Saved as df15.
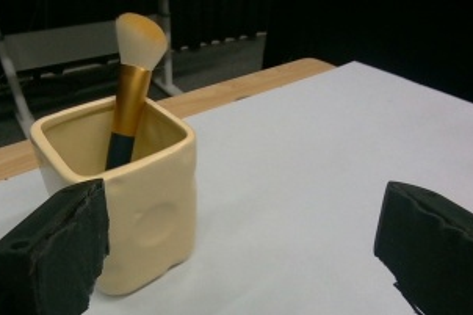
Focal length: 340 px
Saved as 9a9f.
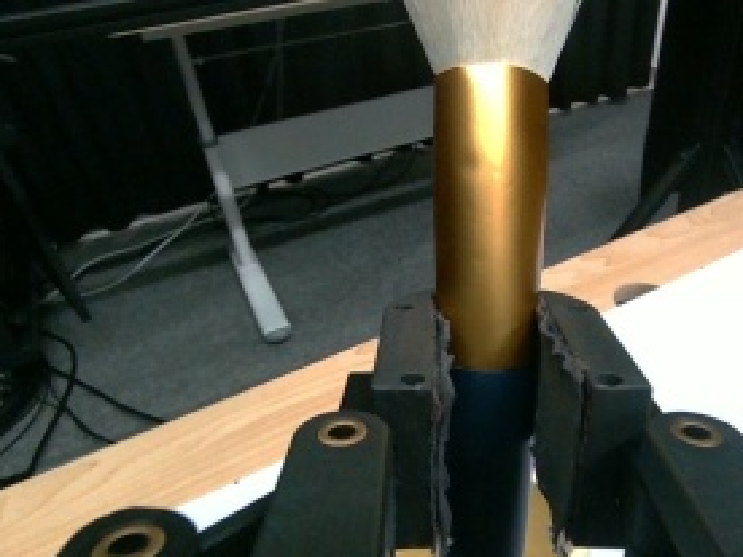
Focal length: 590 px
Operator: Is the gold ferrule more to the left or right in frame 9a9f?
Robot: Right.
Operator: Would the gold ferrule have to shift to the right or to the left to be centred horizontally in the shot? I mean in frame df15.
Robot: Right.
